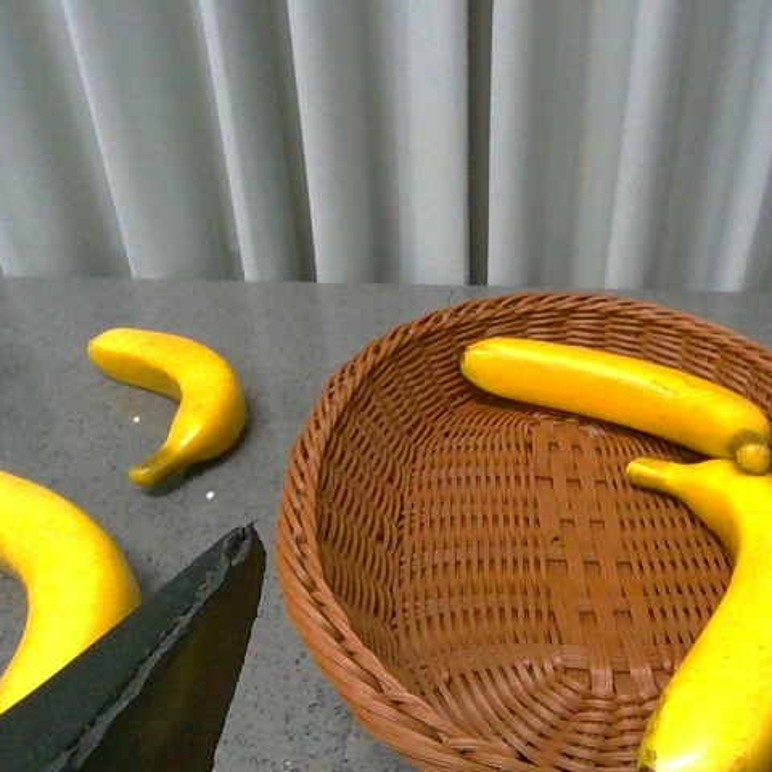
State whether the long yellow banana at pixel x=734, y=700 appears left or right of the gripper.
right

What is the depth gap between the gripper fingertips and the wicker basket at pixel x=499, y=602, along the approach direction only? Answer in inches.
4.6 inches

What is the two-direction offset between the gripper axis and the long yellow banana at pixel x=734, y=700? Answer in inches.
3.0 inches right / 4.1 inches down

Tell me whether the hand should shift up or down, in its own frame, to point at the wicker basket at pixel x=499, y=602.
down

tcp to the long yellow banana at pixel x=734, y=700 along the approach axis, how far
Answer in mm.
43 millimeters

